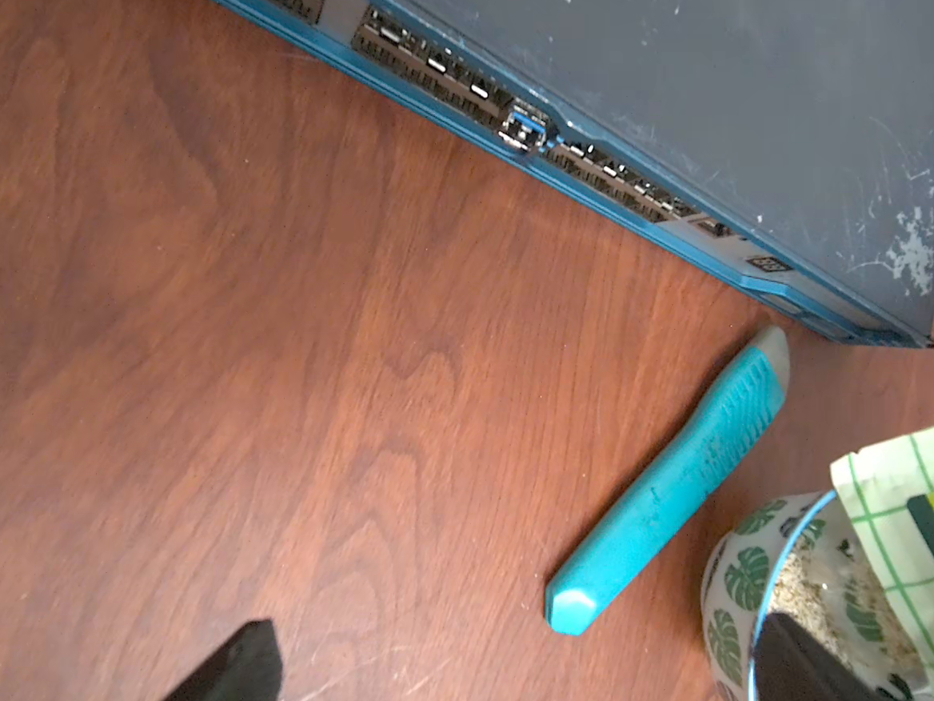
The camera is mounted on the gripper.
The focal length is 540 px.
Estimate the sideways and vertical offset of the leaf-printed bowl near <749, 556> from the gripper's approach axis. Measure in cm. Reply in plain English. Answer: In gripper coordinates, pointing the fingers straight at the leaf-printed bowl near <749, 556> calls for a shift of 8.9cm right and 8.1cm down.
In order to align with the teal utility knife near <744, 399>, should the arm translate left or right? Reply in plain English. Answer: The side of the gripper that the teal utility knife near <744, 399> is on is the right.
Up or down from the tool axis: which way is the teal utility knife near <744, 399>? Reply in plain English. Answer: In the gripper's own frame, the vertical direction toward the teal utility knife near <744, 399> is down.
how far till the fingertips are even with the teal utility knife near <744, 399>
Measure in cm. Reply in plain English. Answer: Ignoring sideways offset, the teal utility knife near <744, 399> is ahead of the fingertips along the approach axis by 13.4cm.
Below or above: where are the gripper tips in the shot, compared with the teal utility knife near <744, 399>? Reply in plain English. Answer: In the shot, the gripper tips are below the teal utility knife near <744, 399>.
